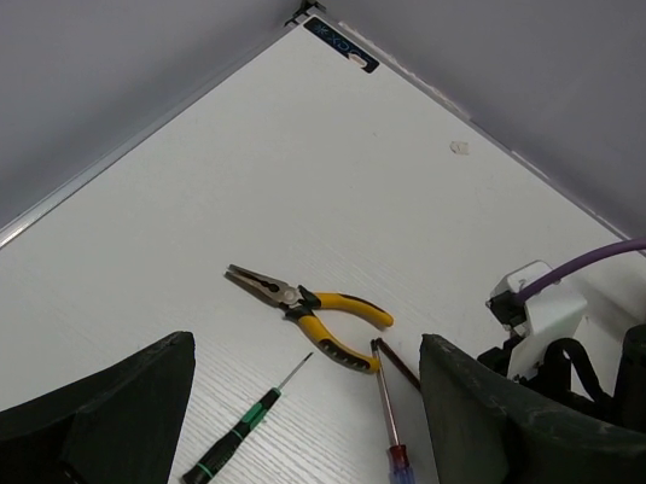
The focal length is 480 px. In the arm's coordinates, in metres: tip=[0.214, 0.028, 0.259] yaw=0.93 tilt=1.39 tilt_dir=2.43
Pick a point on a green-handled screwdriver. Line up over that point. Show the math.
Green-handled screwdriver: pixel (214, 460)
Where the gripper would land: (199, 458)
Offset right in the image: about 0.011 m
Offset up in the image: about 0.000 m
Image right, in the arm's axes = (cos(yaw), sin(yaw)) = (cos(0.93), sin(0.93)) = (0.598, 0.802)
Image up, in the arm's axes = (-sin(yaw), cos(yaw)) = (-0.802, 0.598)
Move = offset right * image right + offset up * image up = 0.011 * (0.598, 0.802) + 0.000 * (-0.802, 0.598) = (0.007, 0.009) m
Target = tip + move = (0.214, 0.028) + (0.007, 0.009) = (0.221, 0.037) m
Distance to move = sqrt(0.007^2 + 0.009^2) = 0.011 m
Lined up to begin with (within 0.02 m)? 0.011 < 0.02, so yes
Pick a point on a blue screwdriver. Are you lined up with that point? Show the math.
Blue screwdriver: pixel (401, 476)
Where the gripper would land: (199, 458)
Offset right in the image: about 0.166 m
Offset up in the image: about -0.005 m
Image right, in the arm's axes = (cos(yaw), sin(yaw)) = (cos(0.93), sin(0.93)) = (0.598, 0.802)
Image up, in the arm's axes = (-sin(yaw), cos(yaw)) = (-0.802, 0.598)
Move = offset right * image right + offset up * image up = 0.166 * (0.598, 0.802) + (-0.005) * (-0.802, 0.598) = (0.103, 0.130) m
Target = tip + move = (0.214, 0.028) + (0.103, 0.130) = (0.317, 0.158) m
Distance to move = sqrt(0.103^2 + 0.130^2) = 0.166 m
Lined up (within 0.02 m)? 0.166 >= 0.02, so no
